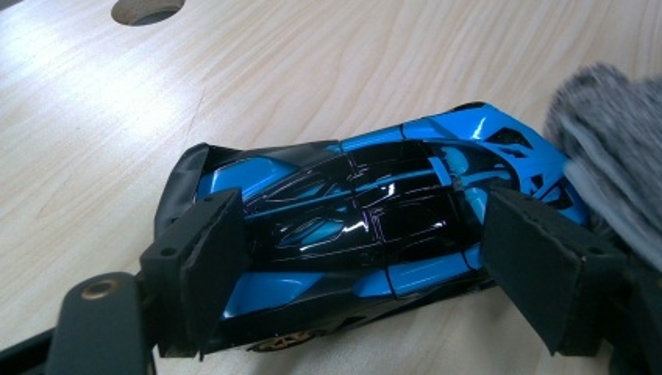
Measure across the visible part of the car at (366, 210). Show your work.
Real size: about 6.2 cm
Edge pixels: (345, 140), (397, 313)
Apparent size = sqrt((397 - 345)^2 + (313 - 140)^2) = 181 px
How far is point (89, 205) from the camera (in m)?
0.146
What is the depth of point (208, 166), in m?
0.116
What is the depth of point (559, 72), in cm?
18.4
